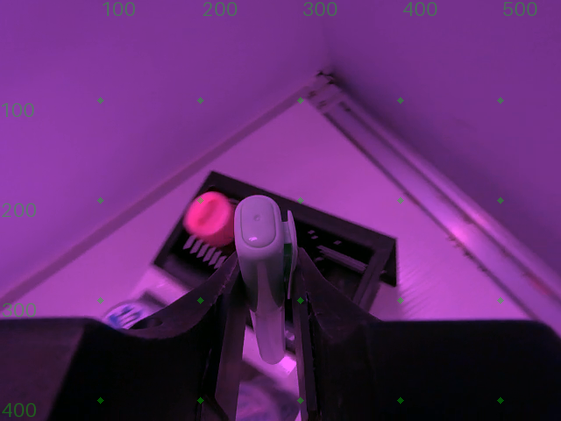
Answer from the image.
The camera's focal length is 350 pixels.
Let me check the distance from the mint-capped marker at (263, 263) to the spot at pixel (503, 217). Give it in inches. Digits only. 14.2
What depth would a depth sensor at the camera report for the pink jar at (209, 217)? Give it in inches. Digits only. 11.5
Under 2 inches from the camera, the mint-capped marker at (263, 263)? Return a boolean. false
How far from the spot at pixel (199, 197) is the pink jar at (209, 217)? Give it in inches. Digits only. 0.9
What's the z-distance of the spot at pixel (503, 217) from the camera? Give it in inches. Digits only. 14.6
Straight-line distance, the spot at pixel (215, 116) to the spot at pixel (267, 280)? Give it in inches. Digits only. 17.7
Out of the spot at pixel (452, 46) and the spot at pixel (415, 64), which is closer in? spot at pixel (452, 46)
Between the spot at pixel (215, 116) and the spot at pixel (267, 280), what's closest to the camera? spot at pixel (267, 280)
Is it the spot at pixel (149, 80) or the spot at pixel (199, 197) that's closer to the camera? spot at pixel (199, 197)
